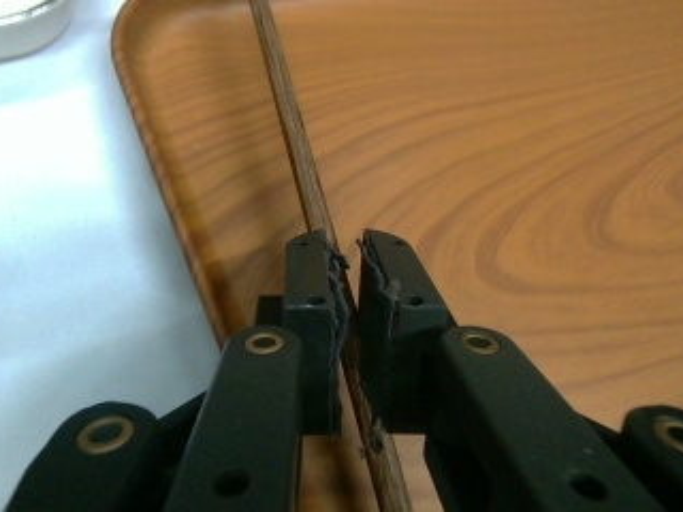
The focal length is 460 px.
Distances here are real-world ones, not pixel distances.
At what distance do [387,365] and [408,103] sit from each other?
0.11 m

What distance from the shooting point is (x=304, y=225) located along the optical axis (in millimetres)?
127

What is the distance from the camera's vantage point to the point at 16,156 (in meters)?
0.11

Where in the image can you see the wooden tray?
[543, 161]

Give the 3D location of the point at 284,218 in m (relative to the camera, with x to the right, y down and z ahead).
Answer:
(-0.016, -0.010, 0.126)

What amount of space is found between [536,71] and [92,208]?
16.6cm

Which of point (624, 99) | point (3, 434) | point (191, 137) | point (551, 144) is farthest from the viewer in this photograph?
point (624, 99)

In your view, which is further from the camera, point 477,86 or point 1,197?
point 477,86

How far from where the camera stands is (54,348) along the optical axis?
100 mm

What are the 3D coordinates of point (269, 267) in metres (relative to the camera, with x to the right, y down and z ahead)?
(-0.019, 0.003, 0.119)

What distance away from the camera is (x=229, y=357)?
6.7cm

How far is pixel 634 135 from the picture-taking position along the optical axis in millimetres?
186

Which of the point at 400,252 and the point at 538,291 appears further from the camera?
the point at 538,291

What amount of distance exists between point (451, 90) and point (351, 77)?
3.7 cm

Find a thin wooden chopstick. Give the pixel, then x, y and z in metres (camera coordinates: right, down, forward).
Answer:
[297, 161], at (-0.012, -0.027, 0.129)

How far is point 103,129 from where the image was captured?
0.12 meters

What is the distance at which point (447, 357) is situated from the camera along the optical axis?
6.9 cm

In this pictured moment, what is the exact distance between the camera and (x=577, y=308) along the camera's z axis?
0.14m

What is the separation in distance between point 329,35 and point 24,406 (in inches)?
5.58
